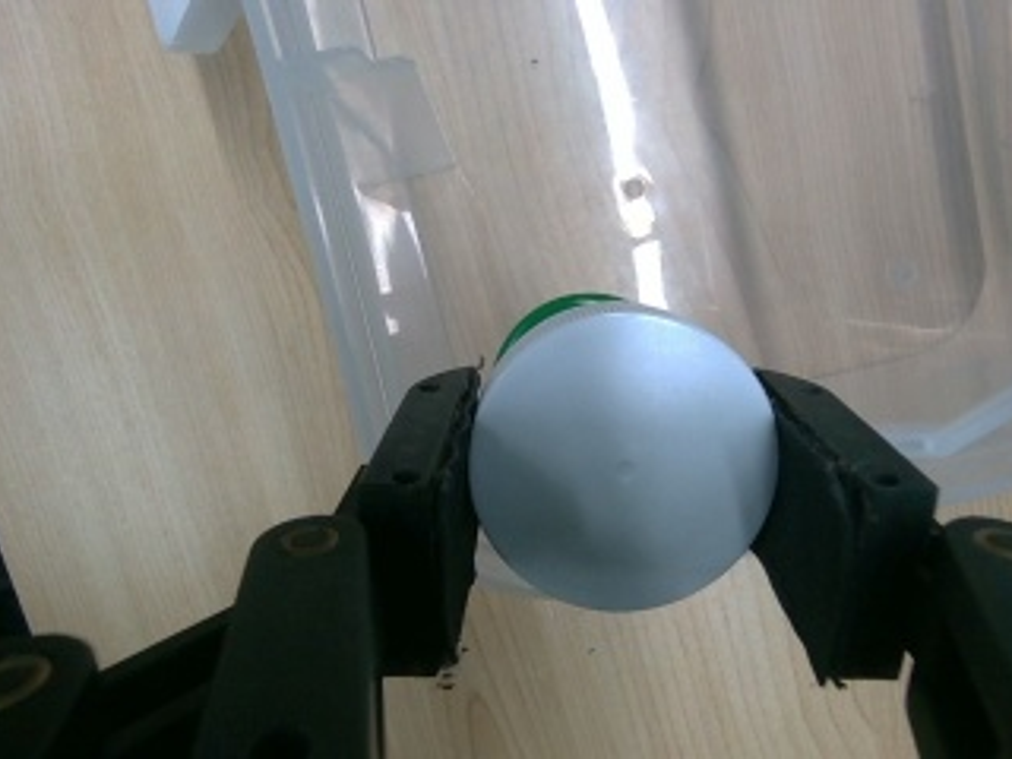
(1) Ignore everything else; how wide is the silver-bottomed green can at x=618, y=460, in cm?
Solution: 3.9
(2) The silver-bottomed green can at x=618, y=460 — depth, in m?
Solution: 0.087
